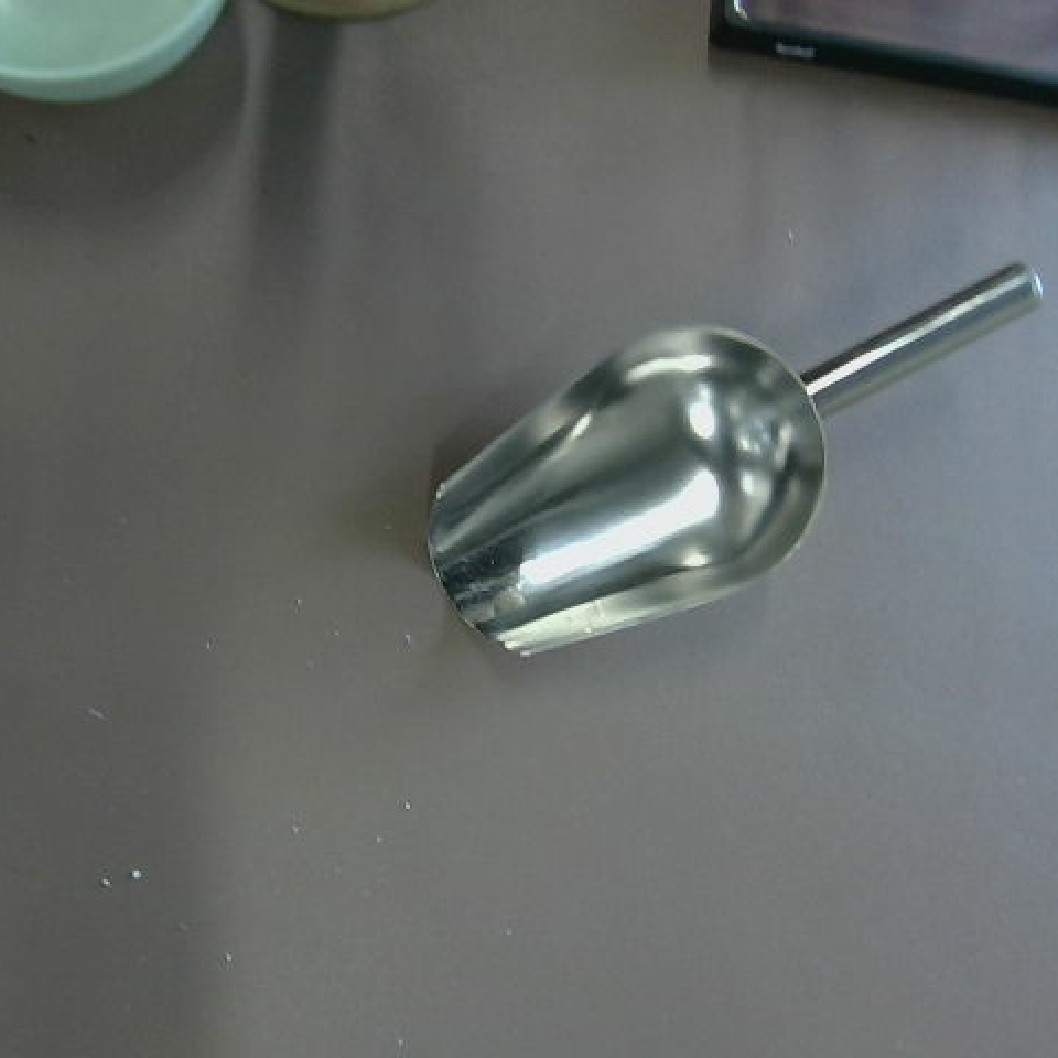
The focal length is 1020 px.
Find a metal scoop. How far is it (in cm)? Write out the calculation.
Position in the image: (660, 483)
Edge pixels: (667, 331), (806, 525)
Size in pixels = sqrt((806 - 667)**2 + (525 - 331)**2) = 239 px
Actual size ~ 8.7 cm
Distance from the camera = focal length * actual size / size in pixels = 1020 * 8.7 / 239 = 37.1 cm
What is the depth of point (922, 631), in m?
0.42
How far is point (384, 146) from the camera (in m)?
0.40
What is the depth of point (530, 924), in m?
0.39
